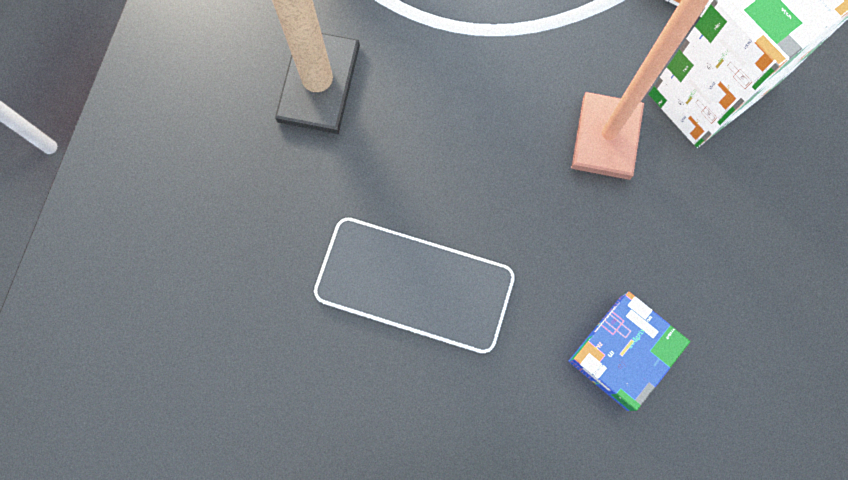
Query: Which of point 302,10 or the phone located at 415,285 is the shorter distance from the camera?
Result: point 302,10
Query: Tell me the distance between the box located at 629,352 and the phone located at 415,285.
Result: 18.1 centimetres
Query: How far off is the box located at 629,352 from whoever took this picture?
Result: 62.1 centimetres
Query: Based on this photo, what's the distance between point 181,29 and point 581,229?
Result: 40.4 centimetres
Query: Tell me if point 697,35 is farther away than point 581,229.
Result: no
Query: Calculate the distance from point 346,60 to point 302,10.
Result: 14.0 centimetres
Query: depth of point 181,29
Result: 71.6 centimetres
